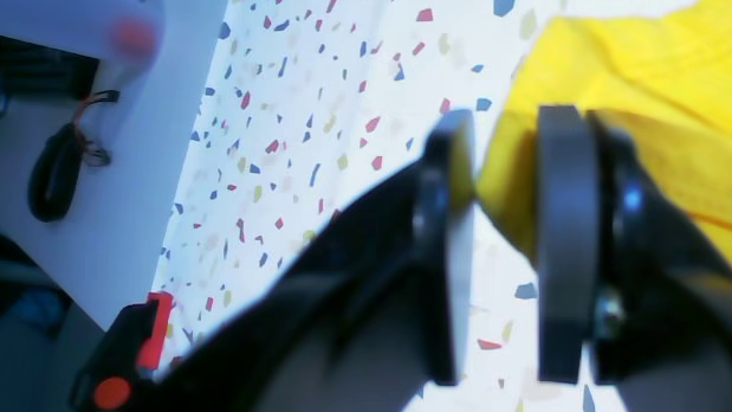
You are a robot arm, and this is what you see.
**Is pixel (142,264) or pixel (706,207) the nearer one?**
Pixel (706,207).

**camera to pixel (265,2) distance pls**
50.8cm.

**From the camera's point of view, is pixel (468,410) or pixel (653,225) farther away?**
Pixel (468,410).

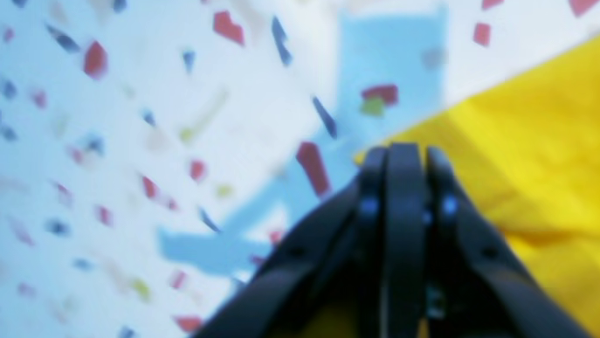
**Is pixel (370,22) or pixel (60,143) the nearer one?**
Pixel (370,22).

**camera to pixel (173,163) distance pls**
19.9cm.

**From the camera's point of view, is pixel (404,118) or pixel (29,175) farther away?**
Pixel (29,175).

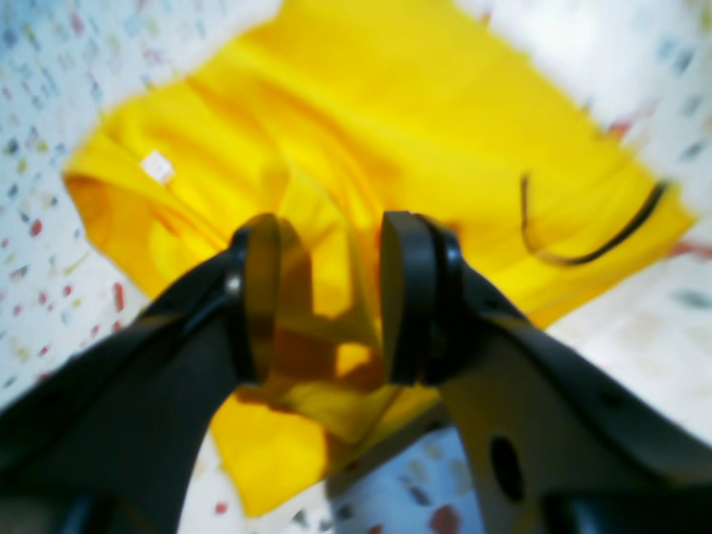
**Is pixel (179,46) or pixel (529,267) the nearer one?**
Pixel (529,267).

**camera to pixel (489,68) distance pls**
16.0cm.

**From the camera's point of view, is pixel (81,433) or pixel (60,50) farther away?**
Pixel (60,50).

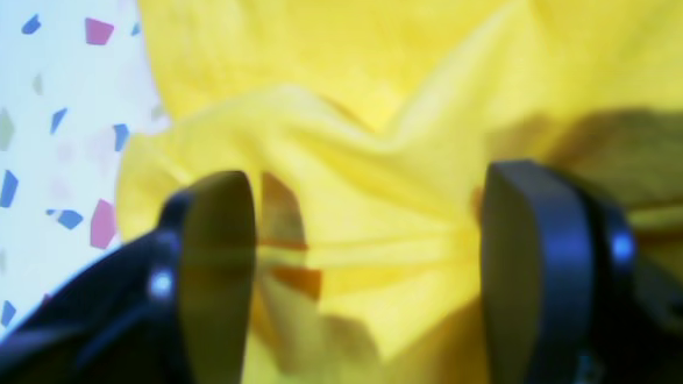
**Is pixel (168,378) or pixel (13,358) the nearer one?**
Pixel (13,358).

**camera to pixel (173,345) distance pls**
8.6cm.

